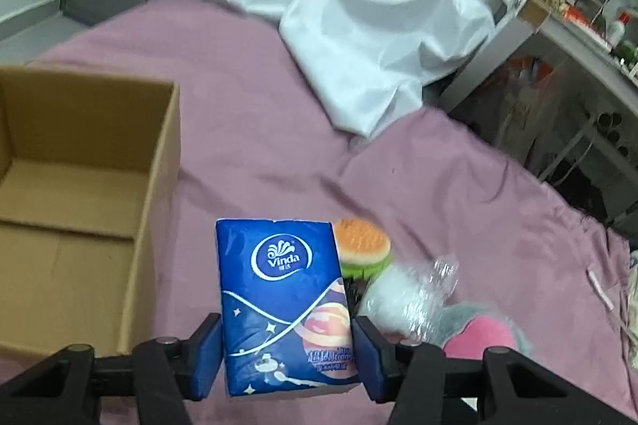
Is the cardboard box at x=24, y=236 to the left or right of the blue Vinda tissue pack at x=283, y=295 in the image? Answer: left
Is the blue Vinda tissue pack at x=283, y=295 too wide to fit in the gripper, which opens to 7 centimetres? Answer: no
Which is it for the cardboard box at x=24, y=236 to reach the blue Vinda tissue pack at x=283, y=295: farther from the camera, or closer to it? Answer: closer
